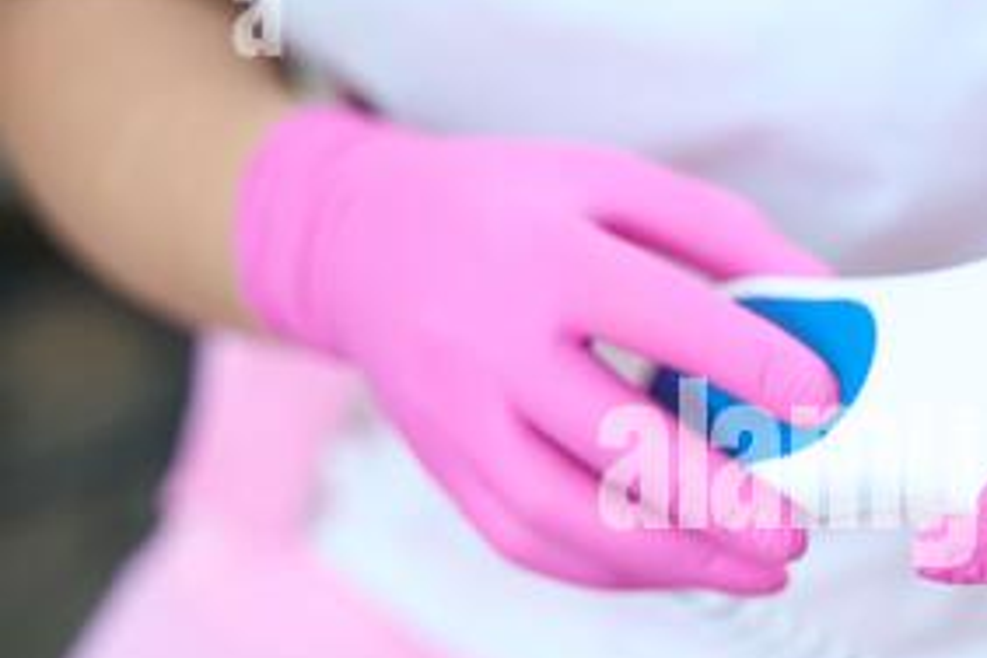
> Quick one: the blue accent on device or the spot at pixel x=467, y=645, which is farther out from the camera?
The spot at pixel x=467, y=645
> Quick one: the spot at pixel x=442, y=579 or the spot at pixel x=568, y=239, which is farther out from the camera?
The spot at pixel x=442, y=579
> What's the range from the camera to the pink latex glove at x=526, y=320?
840 mm
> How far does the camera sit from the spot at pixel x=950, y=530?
770 mm
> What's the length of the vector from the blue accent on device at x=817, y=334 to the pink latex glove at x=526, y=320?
85 mm
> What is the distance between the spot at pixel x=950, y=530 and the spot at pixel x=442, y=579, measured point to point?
316 mm
